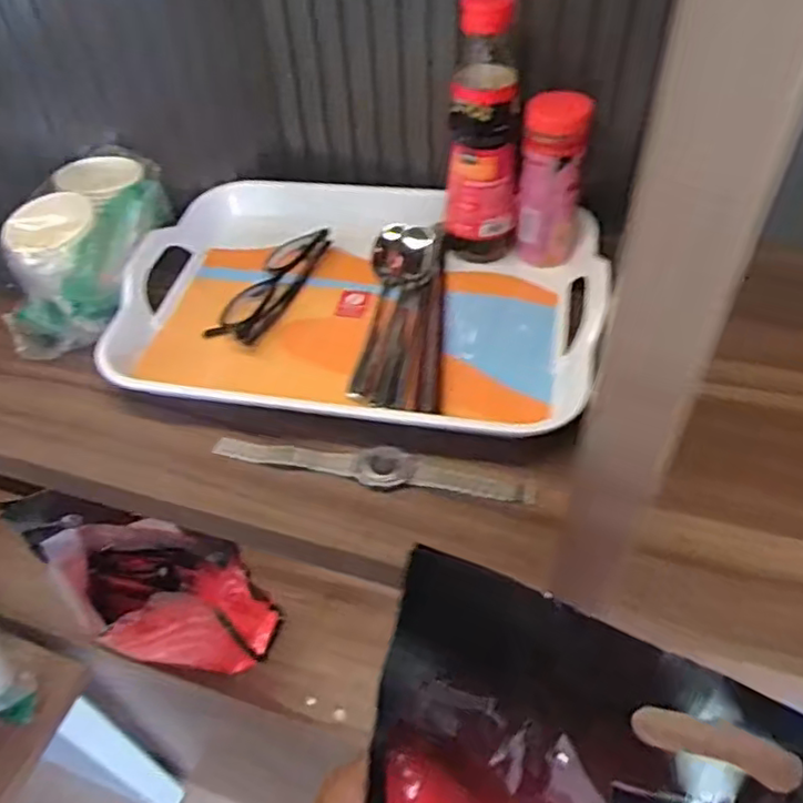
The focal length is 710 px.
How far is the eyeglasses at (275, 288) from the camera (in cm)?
58.1
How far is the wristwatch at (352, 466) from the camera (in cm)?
46.9
